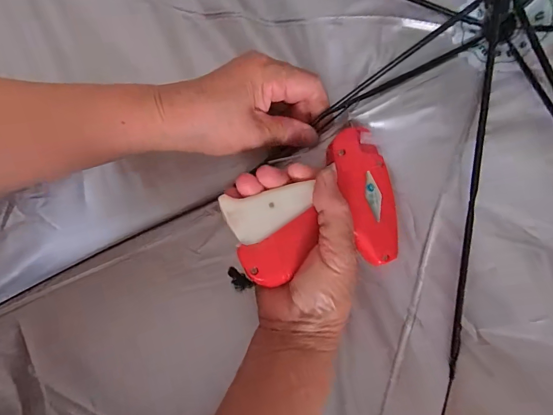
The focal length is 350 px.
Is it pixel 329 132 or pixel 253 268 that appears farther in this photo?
pixel 329 132

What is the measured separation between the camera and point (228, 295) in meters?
0.295

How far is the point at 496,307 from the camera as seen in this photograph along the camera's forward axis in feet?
0.753

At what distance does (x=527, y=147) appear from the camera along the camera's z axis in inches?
9.09

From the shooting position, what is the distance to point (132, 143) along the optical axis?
0.239 metres

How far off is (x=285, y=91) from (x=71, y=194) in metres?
0.202

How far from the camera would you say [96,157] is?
0.794ft

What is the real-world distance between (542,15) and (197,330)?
0.345 metres

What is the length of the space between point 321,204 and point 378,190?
0.051 metres

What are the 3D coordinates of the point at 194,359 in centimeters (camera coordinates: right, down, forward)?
(-6.4, 11.9, 27.3)

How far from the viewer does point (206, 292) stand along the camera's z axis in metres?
0.297

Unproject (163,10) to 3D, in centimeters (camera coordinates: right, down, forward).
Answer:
(-10.8, -19.0, 33.6)

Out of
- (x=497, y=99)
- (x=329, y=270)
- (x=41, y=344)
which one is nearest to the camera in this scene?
(x=329, y=270)

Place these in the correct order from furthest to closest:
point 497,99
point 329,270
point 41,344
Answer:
1. point 41,344
2. point 497,99
3. point 329,270

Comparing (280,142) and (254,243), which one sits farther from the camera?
(280,142)

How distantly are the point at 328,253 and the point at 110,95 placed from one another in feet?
0.582

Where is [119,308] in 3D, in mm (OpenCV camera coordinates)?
(-132, 85, 294)

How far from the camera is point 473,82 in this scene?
0.840 feet

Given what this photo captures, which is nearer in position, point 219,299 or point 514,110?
point 514,110

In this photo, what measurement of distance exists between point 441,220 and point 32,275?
333 millimetres

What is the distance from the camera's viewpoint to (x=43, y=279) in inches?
11.95

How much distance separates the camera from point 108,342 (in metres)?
0.278

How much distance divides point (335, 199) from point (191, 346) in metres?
0.165
